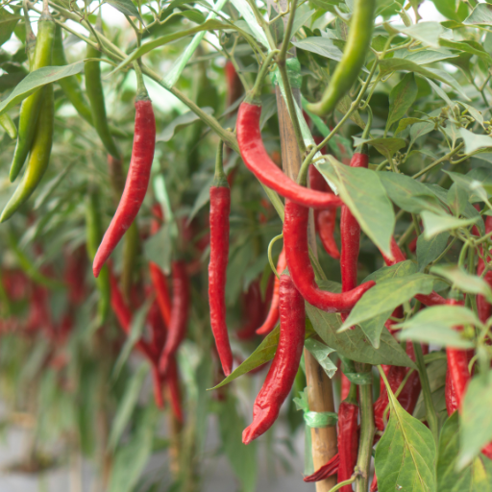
Sanity check: how long is the green chili pepper seen at (35,98) really? 4.6 inches
Based on this photo, what's the distance between the green leaf seen at (356,341) and the green chili pepper seen at (35,98)? 10.5 inches
In the real world, how wide is the ripening chili pepper seen at (220,261)? 0.5 inches
I'm curious how long the ripening chili pepper seen at (220,261) is. 6.4 inches
